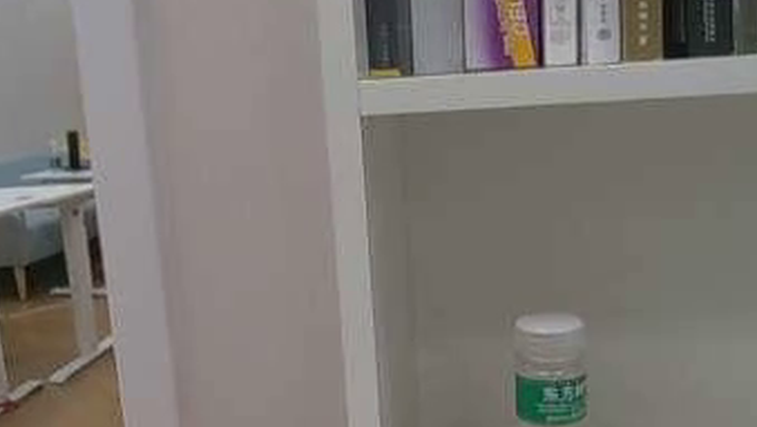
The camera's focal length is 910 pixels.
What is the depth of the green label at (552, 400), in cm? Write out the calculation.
Actual size ≈ 3.8 cm
Edges: (516, 400), (586, 400)
Apparent size = 586 − 516 = 70 px
Depth = focal length × actual size / apparent size = 910 × 3.8 / 70 = 49.4 cm
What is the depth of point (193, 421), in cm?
79.7
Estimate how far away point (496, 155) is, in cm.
69.2
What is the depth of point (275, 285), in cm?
75.7
